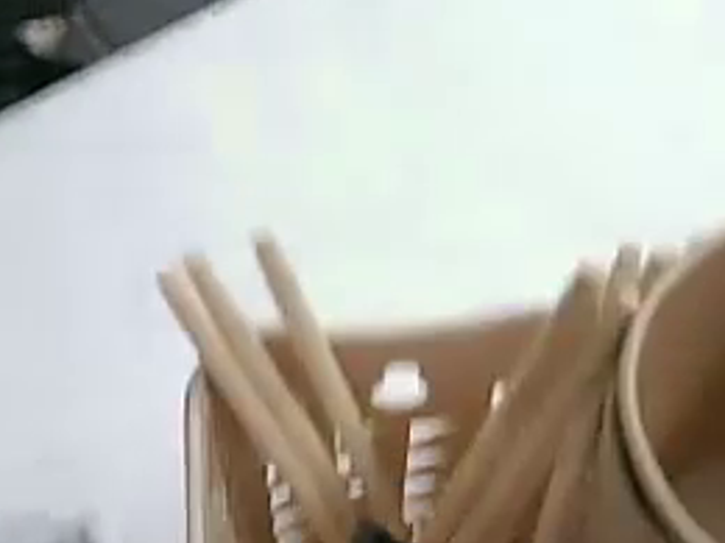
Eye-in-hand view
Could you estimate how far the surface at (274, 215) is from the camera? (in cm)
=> Roughly 43.3 cm.
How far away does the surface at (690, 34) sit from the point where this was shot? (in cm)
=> Depth: 47.3 cm.
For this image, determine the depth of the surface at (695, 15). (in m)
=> 0.478 m, roughly.
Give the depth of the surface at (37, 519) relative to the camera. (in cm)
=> Approximately 37.9 cm.
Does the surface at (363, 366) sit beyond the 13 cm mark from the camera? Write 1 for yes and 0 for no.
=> 1
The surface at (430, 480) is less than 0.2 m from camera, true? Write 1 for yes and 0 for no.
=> 0
